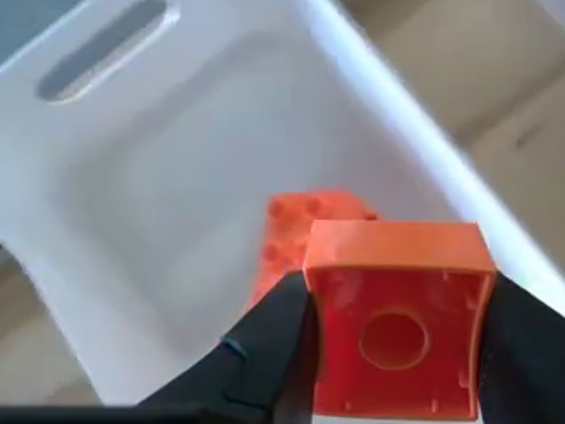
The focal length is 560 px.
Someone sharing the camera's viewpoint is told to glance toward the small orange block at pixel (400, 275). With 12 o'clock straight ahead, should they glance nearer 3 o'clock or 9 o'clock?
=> 3 o'clock
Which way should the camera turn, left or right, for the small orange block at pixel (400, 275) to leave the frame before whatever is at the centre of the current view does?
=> left
